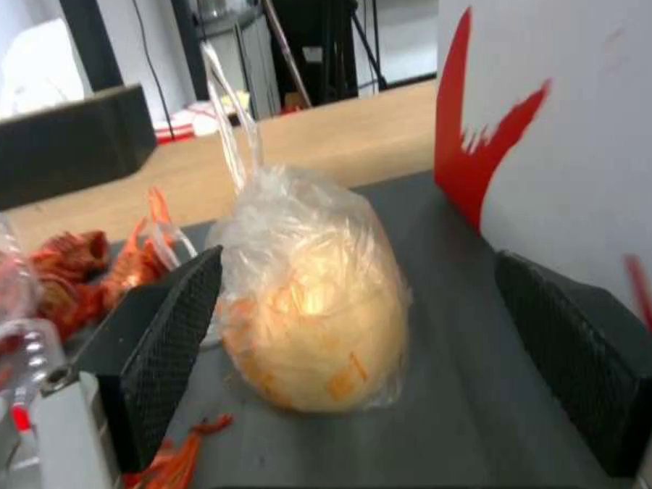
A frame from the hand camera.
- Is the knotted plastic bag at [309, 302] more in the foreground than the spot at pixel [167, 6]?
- yep
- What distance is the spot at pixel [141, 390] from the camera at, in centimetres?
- 7.6 cm
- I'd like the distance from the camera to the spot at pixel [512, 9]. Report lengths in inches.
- 5.2 in
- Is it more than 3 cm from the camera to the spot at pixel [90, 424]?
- yep
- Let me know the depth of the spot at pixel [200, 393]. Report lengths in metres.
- 0.176 m
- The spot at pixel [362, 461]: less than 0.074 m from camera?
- nope
